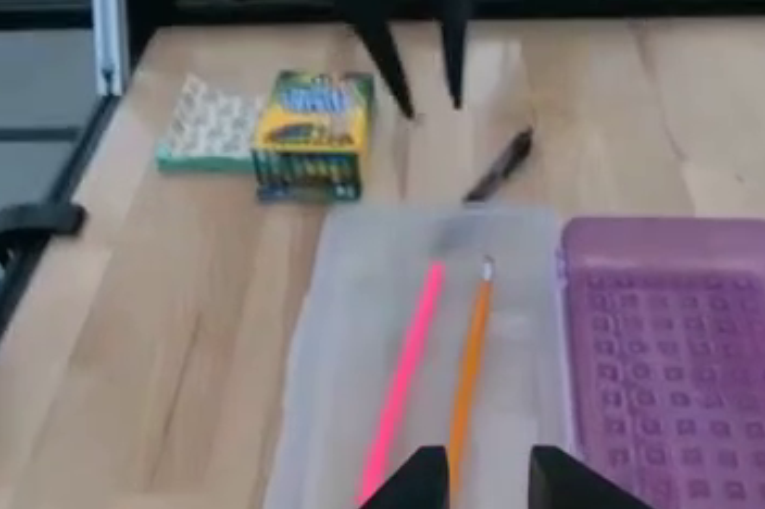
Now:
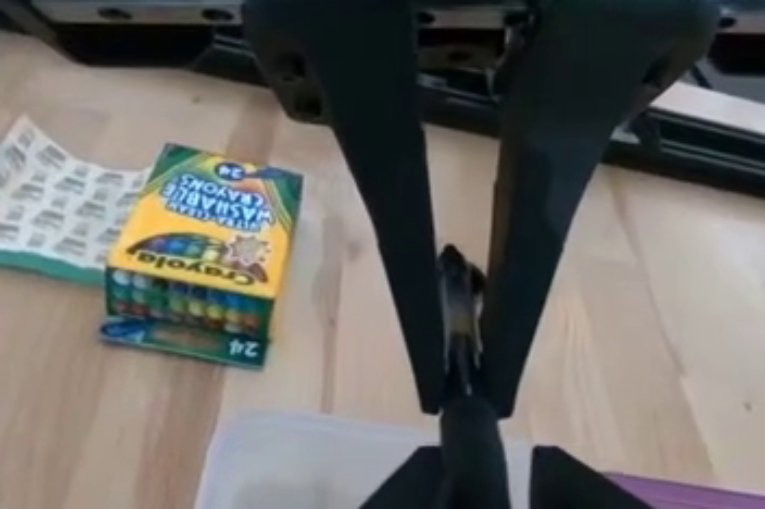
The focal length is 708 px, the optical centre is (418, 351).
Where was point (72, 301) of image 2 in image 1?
[238, 183]
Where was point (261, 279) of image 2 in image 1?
[349, 142]
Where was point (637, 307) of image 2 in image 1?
[648, 122]
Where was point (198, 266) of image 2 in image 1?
[308, 141]
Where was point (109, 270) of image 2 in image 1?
[254, 153]
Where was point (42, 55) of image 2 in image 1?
[194, 38]
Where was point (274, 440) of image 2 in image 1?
[362, 228]
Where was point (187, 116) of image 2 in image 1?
[293, 54]
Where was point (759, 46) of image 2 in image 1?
out of view
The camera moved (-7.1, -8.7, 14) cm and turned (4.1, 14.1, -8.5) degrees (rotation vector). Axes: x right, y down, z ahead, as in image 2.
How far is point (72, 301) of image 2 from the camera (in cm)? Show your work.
In image 1: (238, 183)
Lens distortion: small
With the camera's turn undone = (238, 183) rotated by (-4.1, -14.1, 8.5) degrees = (68, 182)
Disparity in y = 182 - 301 = -119 px
Pixels from centre = 182 - 351 = -169 px
Depth = (focal length * move down - pixels from centre * move ahead) / disparity = (708 * (-8.7) - (-169) * 14) / (-119) = (-6159.6 - (-2366)) / (-119) = -3793.6 / (-119) = 31.9 cm
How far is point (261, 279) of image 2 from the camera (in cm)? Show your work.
In image 1: (349, 142)
Lens distortion: small
With the camera's turn undone = (349, 142) rotated by (-4.1, -14.1, 8.5) degrees = (199, 166)
Disparity in y = 166 - 279 = -113 px
Pixels from centre = 166 - 351 = -185 px
Depth = (focal length * move down - pixels from centre * move ahead) / disparity = (708 * (-8.7) - (-185) * 14) / (-113) = (-6159.6 - (-2590)) / (-113) = -3569.6 / (-113) = 31.6 cm
